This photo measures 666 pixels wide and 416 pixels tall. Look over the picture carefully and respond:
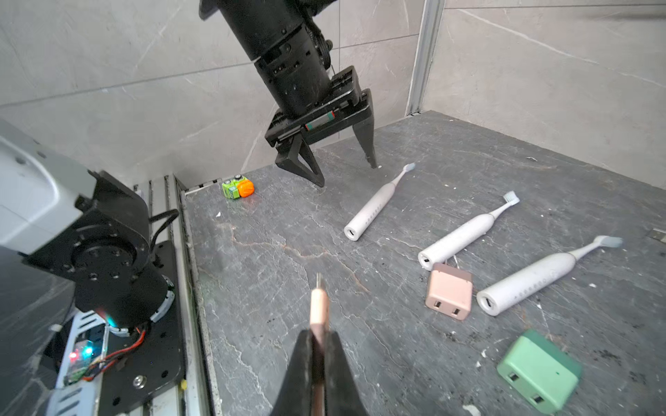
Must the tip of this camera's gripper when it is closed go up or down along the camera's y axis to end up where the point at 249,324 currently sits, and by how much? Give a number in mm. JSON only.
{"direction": "down", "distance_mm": 71}

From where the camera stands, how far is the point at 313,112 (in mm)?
207

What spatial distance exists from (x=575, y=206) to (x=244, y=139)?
2.063 ft

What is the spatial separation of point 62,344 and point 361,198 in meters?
0.410

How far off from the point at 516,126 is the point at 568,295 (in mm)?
431

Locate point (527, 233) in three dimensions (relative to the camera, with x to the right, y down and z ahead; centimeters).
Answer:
(29.5, 3.4, 33.1)

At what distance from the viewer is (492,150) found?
19.76 inches

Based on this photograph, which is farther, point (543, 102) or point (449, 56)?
point (449, 56)

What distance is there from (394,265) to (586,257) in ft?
0.796

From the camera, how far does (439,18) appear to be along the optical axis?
0.616 m

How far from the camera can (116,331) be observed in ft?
0.802

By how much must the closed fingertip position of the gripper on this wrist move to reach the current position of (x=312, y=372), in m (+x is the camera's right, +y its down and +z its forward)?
(-0.003, -0.004, -0.025)

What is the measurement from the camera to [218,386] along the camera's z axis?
0.724 ft

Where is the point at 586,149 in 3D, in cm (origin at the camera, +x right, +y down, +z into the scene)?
(52.0, -10.8, 45.5)

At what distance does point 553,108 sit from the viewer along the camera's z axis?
480 millimetres

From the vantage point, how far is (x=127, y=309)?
0.233 metres

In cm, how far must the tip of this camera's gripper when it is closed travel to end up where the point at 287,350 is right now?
17.1

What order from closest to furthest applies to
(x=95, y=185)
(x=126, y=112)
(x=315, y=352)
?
1. (x=315, y=352)
2. (x=95, y=185)
3. (x=126, y=112)

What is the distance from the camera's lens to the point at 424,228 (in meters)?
0.351

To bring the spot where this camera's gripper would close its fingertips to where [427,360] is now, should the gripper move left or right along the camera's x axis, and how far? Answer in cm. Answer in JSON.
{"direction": "right", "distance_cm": 10.3}

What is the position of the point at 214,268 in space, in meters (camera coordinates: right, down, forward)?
(-0.145, 0.077, 0.320)

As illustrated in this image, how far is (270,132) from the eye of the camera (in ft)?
0.760

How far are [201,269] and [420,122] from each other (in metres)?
0.616

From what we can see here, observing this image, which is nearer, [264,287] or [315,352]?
[315,352]

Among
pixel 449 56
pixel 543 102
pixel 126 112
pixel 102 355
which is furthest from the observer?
pixel 449 56

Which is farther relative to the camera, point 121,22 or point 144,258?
point 121,22

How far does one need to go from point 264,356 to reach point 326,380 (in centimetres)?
20.3
